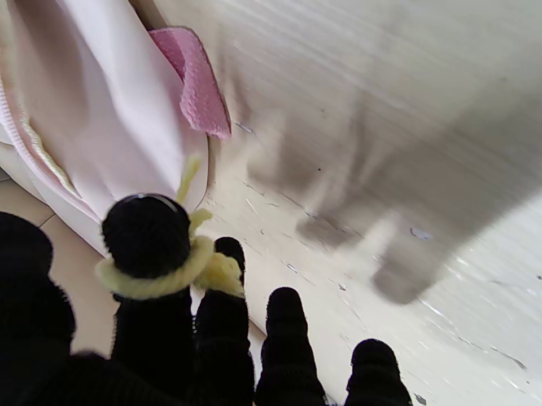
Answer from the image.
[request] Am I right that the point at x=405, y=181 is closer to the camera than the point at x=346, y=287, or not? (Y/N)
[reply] Y
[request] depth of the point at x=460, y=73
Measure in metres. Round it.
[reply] around 0.08 meters
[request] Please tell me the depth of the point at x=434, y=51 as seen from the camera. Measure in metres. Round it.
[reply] around 0.08 meters
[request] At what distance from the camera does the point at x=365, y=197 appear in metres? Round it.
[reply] around 0.13 meters
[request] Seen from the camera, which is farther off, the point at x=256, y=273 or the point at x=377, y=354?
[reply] the point at x=256, y=273
